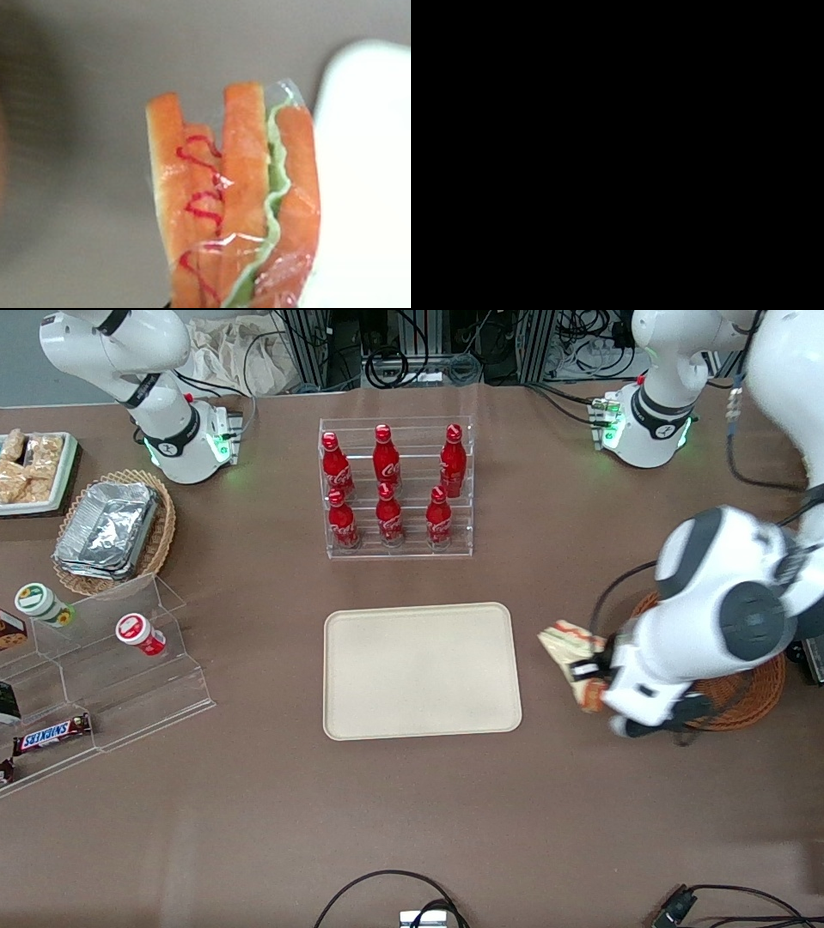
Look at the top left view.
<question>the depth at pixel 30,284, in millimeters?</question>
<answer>461mm</answer>
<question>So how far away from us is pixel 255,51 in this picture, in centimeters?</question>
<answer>36.9cm</answer>
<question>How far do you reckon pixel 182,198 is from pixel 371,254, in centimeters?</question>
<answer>32.7cm</answer>
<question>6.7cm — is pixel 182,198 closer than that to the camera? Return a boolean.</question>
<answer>False</answer>
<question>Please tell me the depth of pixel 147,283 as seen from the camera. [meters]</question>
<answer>0.456m</answer>
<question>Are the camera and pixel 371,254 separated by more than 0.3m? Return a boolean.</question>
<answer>True</answer>
